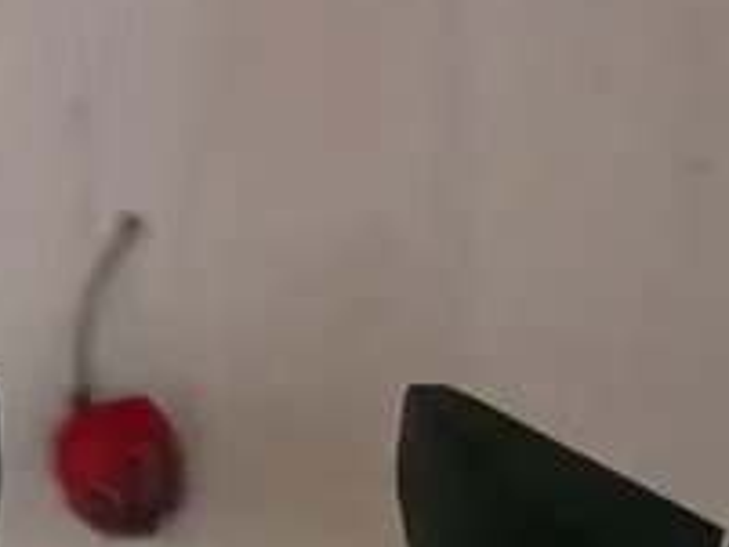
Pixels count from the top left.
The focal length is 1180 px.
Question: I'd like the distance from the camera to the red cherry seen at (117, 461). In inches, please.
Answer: About 7.2 in

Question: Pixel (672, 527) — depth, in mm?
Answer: About 83 mm

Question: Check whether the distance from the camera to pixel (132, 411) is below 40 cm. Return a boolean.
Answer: True

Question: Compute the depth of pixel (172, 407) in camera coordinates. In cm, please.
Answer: About 20.1 cm

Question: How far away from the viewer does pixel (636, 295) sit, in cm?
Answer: About 20.9 cm

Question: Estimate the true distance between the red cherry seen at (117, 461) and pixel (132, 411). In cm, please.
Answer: About 1.0 cm

